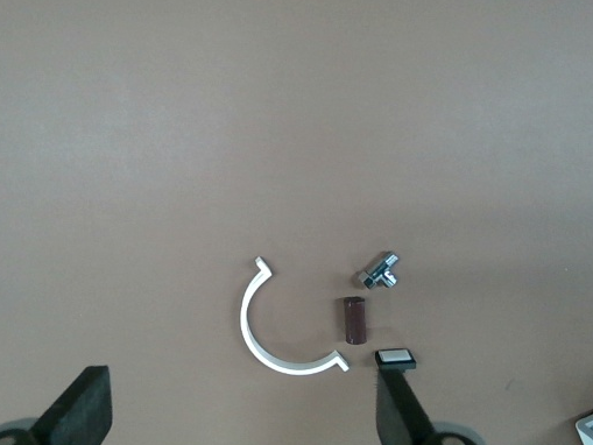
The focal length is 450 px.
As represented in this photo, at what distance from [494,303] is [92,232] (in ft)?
1.892

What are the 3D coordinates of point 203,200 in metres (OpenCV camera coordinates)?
(-0.129, -0.030, 0.617)

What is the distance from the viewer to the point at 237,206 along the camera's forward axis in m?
0.621

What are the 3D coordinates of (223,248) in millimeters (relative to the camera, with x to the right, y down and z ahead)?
(-103, 37, 626)

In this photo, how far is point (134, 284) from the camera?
624mm

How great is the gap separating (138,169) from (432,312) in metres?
0.460

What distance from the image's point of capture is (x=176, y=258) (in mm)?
623

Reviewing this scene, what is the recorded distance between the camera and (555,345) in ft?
2.200

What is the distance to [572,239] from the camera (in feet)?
2.146

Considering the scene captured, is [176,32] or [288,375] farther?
[288,375]

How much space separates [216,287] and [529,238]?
1.464 feet

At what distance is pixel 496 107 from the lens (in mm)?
627

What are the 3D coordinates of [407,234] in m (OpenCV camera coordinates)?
(0.153, 0.017, 0.639)

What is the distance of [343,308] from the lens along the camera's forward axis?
2.116 feet

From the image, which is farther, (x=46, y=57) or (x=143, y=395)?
(x=143, y=395)

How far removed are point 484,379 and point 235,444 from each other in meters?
0.376

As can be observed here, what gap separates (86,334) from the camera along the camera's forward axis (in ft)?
2.061

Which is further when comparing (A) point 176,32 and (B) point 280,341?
(B) point 280,341

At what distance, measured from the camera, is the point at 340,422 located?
0.664m

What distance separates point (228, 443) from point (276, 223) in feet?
1.097

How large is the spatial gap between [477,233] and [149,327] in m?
0.481
